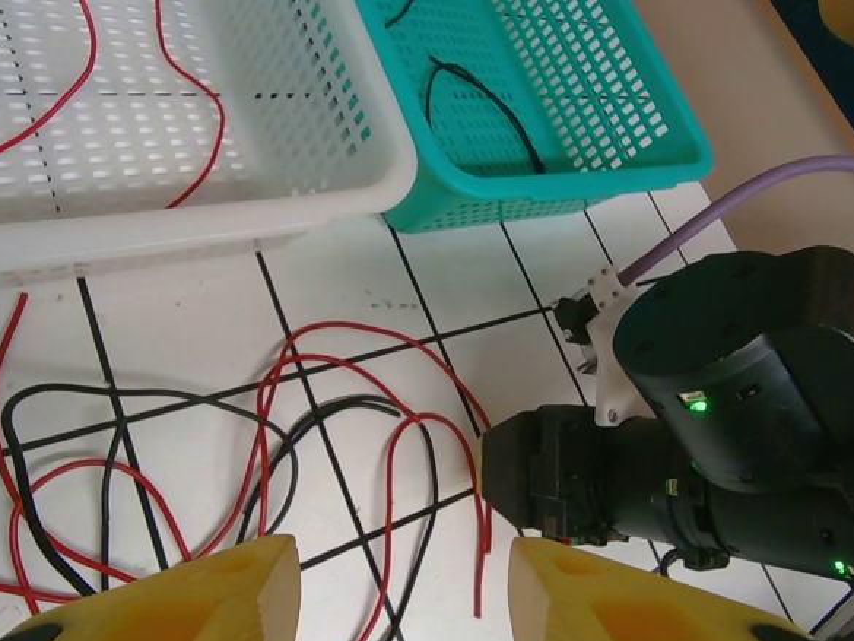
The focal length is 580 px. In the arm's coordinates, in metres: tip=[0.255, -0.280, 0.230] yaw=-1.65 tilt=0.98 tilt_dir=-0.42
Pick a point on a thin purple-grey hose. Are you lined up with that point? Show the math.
Thin purple-grey hose: at (821, 164)
Spot straight below the gripper: (194, 599)
Offset right in the picture ≈ 0.197 m
Offset up in the picture ≈ 0.165 m
Picture right, in the arm's axes = (cos(yaw), sin(yaw)) = (cos(-1.65), sin(-1.65)) = (-0.079, -0.997)
Picture up, in the arm's axes = (-sin(yaw), cos(yaw)) = (0.997, -0.079)
Move = offset right × picture right + offset up × picture up = 0.197 × (-0.079, -0.997) + 0.165 × (0.997, -0.079) = (0.149, -0.209) m
New position = tip + move = (0.255, -0.280) + (0.149, -0.209) = (0.404, -0.489) m
Length of the move = √(0.149² + (-0.209)²) = 0.257 m
Lined up (within 0.02 m)? 0.257 ≥ 0.02, so no
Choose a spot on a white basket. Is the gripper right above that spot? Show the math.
White basket: at (317, 152)
Spot straight below the gripper: (194, 599)
Offset right in the picture ≈ 0.026 m
Offset up in the picture ≈ 0.239 m
Picture right, in the arm's axes = (cos(yaw), sin(yaw)) = (cos(-1.65), sin(-1.65)) = (-0.079, -0.997)
Picture up, in the arm's axes = (-sin(yaw), cos(yaw)) = (0.997, -0.079)
Move = offset right × picture right + offset up × picture up = 0.026 × (-0.079, -0.997) + 0.239 × (0.997, -0.079) = (0.236, -0.045) m
New position = tip + move = (0.255, -0.280) + (0.236, -0.045) = (0.491, -0.325) m
Length of the move = √(0.236² + (-0.045)²) = 0.240 m
Lined up (within 0.02 m)? 0.240 ≥ 0.02, so no
